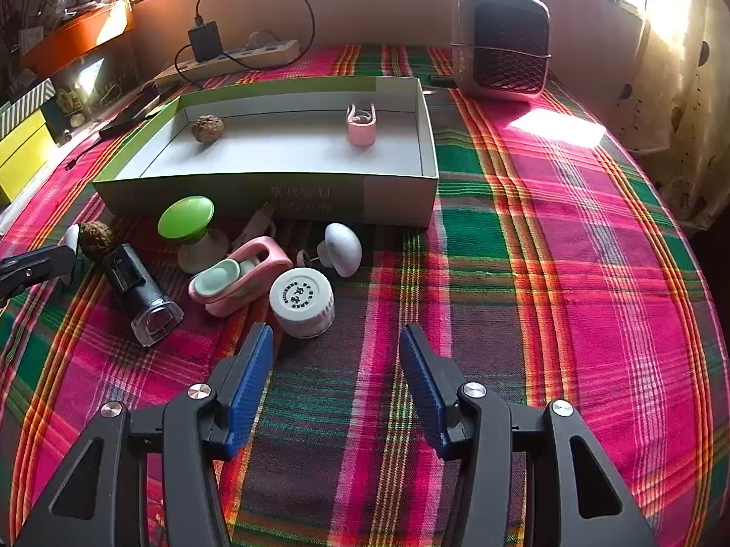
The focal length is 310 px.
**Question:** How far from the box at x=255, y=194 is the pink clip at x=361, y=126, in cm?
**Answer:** approximately 9.9 centimeters

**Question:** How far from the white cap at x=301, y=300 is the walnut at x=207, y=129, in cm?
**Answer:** approximately 19.4 centimeters

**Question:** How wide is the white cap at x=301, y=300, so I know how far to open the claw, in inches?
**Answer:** approximately 1.0 inches

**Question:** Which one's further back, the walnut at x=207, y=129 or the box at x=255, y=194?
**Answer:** the walnut

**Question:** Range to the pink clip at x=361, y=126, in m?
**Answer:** approximately 0.215 meters

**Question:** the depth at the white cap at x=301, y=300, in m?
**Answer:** approximately 0.128 meters

